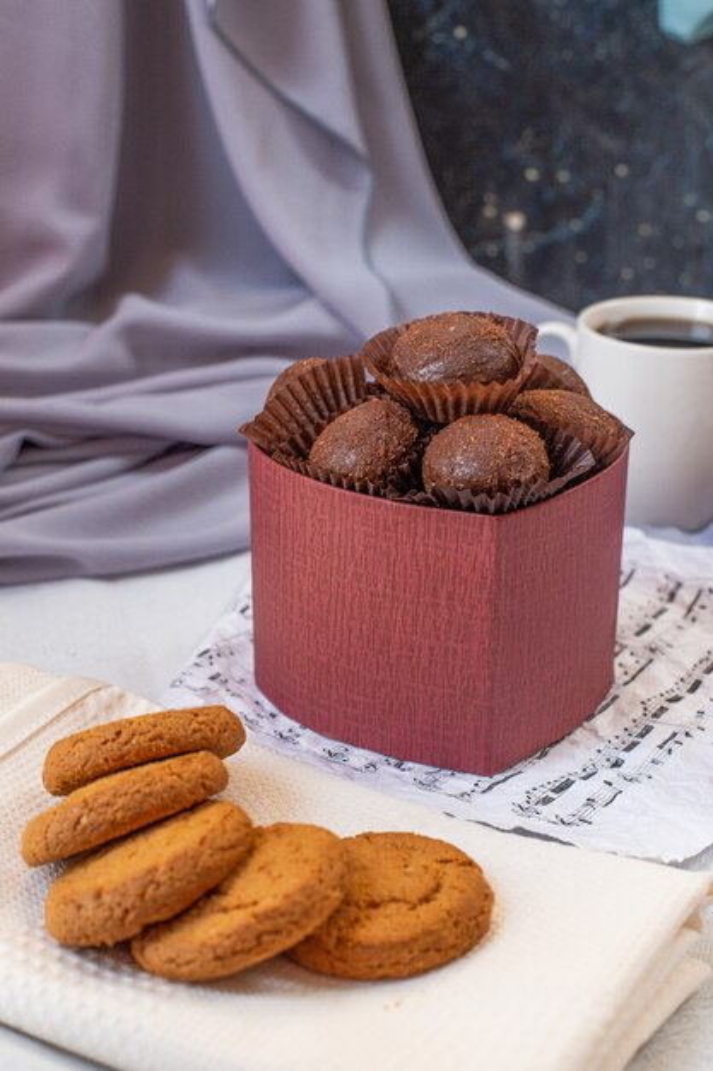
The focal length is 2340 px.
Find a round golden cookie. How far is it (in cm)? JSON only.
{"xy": [252, 907], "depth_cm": 62.2}
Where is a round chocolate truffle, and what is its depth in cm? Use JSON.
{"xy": [484, 455], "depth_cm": 72.6}
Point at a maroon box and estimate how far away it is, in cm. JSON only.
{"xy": [435, 616], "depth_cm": 74.4}
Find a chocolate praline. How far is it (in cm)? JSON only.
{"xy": [455, 349], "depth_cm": 75.2}
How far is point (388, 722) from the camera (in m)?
0.767
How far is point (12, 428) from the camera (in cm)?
96.8
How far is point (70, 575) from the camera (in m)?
0.917
